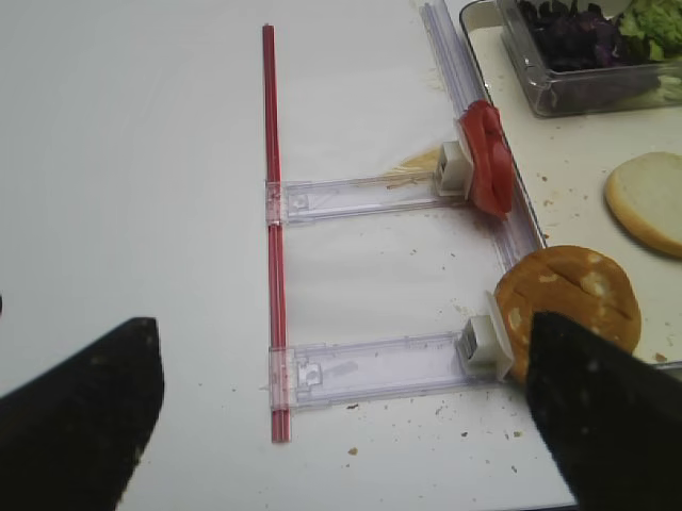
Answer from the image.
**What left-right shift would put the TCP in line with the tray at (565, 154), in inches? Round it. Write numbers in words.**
seven inches right

